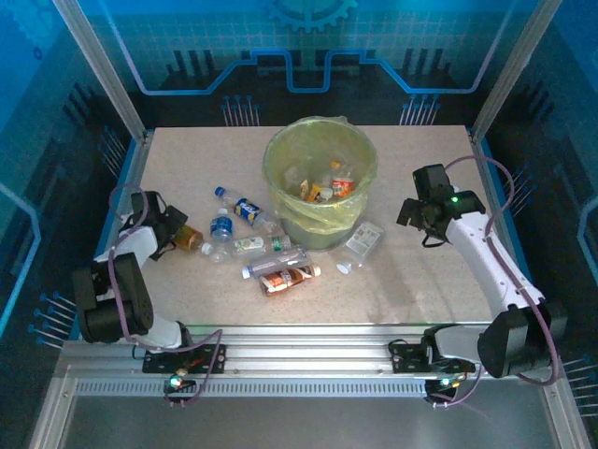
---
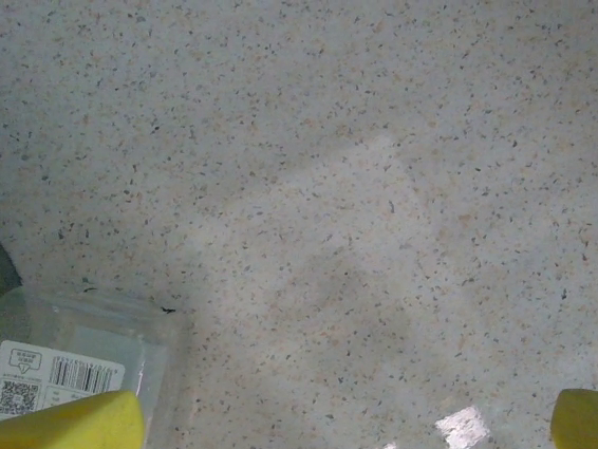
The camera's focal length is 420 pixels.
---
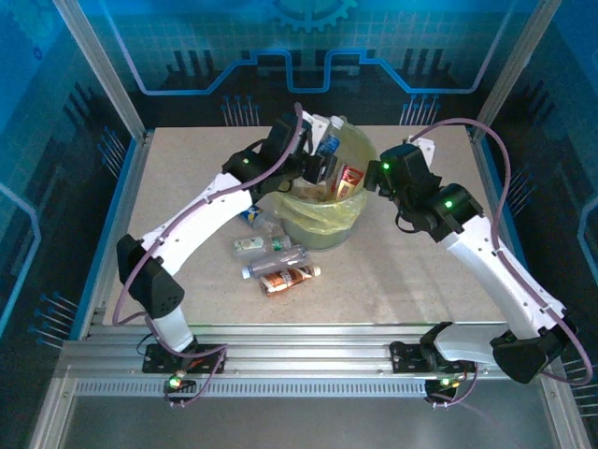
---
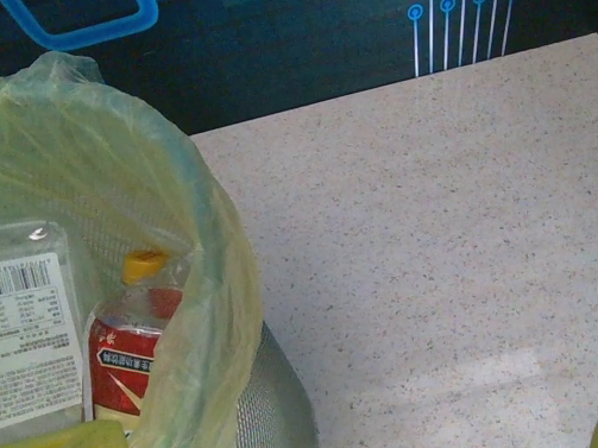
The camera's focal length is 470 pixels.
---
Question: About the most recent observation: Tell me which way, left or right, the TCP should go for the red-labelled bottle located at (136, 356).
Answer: From what I can see, left.

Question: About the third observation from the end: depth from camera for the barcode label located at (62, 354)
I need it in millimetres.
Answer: Somewhere near 196 millimetres.

